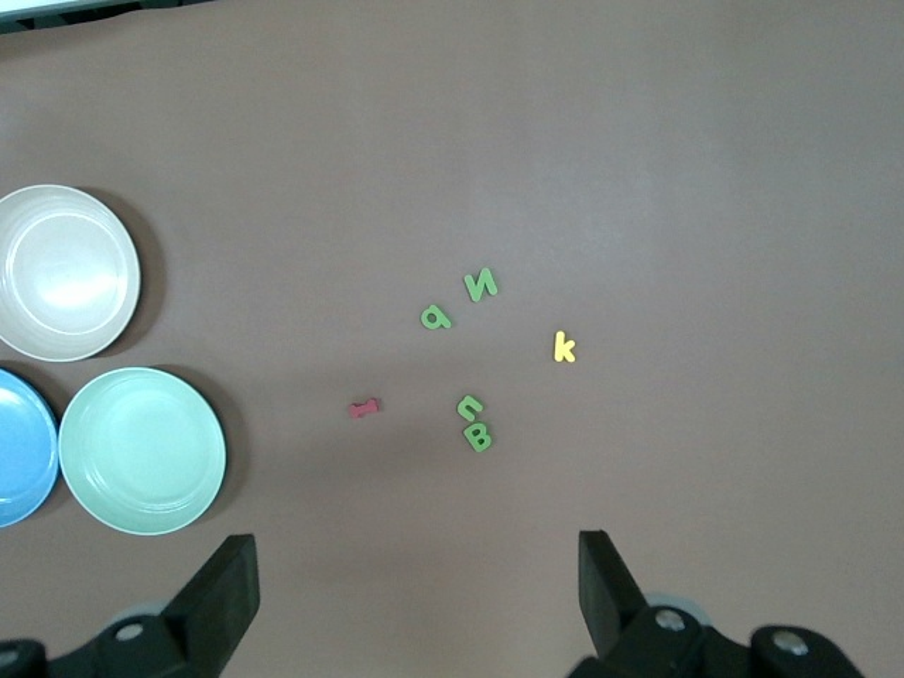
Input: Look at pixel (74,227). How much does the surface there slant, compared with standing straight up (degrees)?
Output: 89°
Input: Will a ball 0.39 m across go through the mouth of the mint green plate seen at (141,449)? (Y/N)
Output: N
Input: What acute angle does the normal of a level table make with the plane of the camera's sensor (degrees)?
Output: 83°
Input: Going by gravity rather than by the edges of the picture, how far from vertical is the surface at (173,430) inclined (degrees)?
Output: 89°
